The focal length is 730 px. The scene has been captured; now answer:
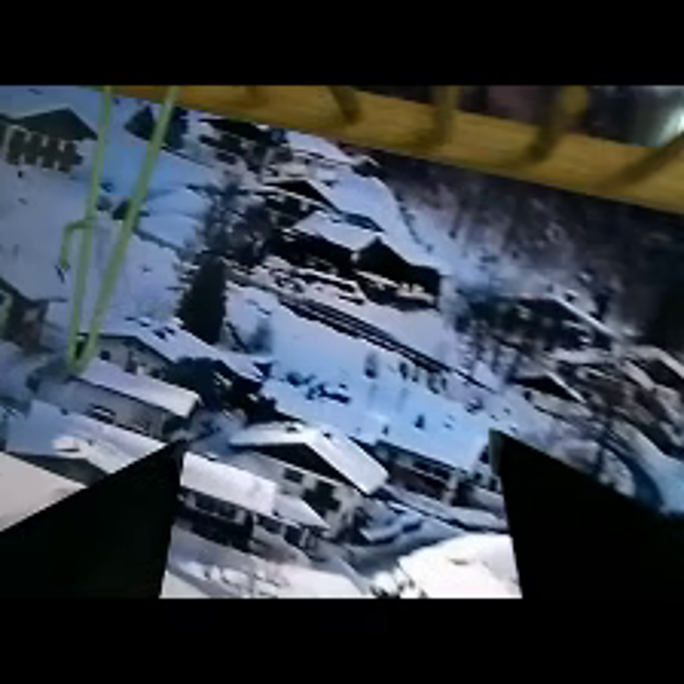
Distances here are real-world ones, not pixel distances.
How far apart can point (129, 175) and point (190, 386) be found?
0.341 feet

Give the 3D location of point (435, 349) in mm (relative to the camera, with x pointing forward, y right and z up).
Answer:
(324, 51, 2)

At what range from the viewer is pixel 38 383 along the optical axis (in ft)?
1.170

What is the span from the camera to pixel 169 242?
34.3 cm

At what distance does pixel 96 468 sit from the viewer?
35.3 centimetres

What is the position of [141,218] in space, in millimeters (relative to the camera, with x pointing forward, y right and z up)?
(346, -83, 64)

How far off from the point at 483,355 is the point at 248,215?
123 millimetres

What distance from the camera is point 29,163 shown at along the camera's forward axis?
35.5cm

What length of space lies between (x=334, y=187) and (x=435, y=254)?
54 mm

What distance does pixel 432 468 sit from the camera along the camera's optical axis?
327mm

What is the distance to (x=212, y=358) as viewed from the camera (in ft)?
1.120

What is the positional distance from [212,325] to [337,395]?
67 millimetres

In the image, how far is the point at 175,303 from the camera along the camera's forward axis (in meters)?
0.343

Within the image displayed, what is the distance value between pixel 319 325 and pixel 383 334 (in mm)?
29

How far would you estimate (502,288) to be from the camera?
0.319m

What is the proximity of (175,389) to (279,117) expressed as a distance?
0.133 meters

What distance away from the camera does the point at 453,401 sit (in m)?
0.324

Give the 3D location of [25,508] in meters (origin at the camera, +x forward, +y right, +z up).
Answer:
(0.359, -0.143, -0.076)
